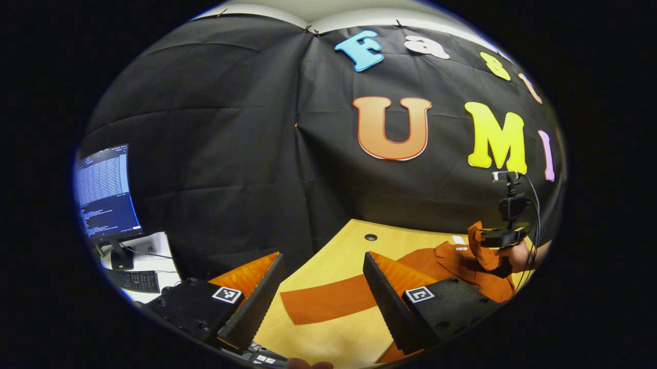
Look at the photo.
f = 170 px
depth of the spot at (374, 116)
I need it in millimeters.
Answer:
Depth: 561 millimeters.
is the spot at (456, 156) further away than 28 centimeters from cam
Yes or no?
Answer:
Yes.
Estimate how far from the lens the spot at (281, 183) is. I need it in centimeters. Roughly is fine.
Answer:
66 centimeters.
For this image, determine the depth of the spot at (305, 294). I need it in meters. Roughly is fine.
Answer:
Somewhere near 0.30 meters.
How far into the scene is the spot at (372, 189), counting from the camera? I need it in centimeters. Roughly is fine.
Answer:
About 64 centimeters.
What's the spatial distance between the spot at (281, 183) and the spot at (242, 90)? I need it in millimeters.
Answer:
Looks like 493 millimeters.
